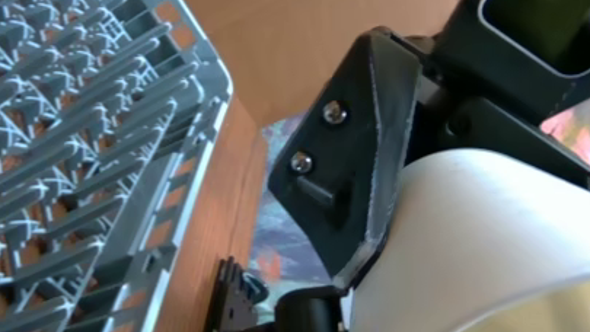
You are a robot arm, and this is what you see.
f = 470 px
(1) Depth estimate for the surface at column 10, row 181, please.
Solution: The surface at column 10, row 181 sits about 35.4 centimetres away.
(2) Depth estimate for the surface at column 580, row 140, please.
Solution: The surface at column 580, row 140 sits about 100.8 centimetres away.
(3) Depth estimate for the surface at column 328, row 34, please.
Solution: The surface at column 328, row 34 sits about 88.2 centimetres away.
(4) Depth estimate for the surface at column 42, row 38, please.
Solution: The surface at column 42, row 38 sits about 46.1 centimetres away.
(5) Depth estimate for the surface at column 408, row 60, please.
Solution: The surface at column 408, row 60 sits about 14.3 centimetres away.
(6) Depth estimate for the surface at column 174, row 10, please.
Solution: The surface at column 174, row 10 sits about 60.3 centimetres away.
